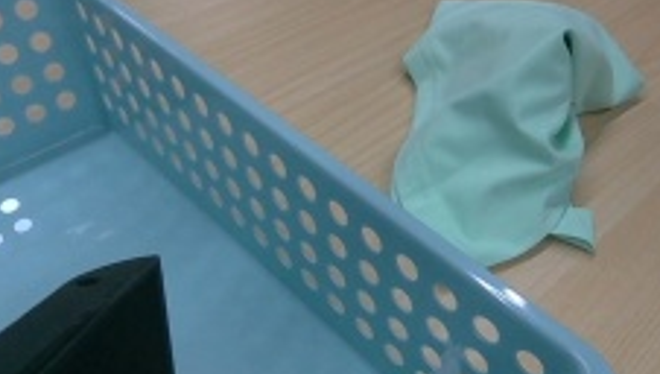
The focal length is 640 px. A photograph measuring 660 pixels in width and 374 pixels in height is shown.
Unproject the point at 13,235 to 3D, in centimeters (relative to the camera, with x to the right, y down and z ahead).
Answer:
(-13.7, 2.2, 29.3)

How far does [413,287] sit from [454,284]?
0.74 inches

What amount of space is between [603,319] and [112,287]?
221 millimetres

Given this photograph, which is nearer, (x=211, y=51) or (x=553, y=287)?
(x=553, y=287)

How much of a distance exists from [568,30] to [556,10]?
0.239 feet

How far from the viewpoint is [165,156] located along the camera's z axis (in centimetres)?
30.0

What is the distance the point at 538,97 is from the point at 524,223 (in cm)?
5.6

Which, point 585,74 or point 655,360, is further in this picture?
point 585,74

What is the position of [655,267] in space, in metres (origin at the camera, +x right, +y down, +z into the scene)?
(0.146, 0.036, 0.268)

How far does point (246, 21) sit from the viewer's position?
0.420 meters

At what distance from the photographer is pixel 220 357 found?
0.243 m

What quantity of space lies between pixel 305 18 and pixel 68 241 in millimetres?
212

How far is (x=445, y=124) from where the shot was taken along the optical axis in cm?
29.0

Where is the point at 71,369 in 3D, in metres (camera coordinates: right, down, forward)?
(-0.028, 0.020, 0.072)

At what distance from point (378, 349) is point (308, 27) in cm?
25.0

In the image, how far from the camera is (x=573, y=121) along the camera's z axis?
0.978 feet

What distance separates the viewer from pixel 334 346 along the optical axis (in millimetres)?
243

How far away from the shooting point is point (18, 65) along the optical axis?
306 millimetres

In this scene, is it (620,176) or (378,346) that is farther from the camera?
(620,176)

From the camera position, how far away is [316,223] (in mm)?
217

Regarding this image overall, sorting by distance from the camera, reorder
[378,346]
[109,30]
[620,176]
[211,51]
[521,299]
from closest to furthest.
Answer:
[521,299] → [378,346] → [109,30] → [620,176] → [211,51]

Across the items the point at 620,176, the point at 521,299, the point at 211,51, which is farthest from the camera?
the point at 211,51

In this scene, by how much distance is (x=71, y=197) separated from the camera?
30.8cm
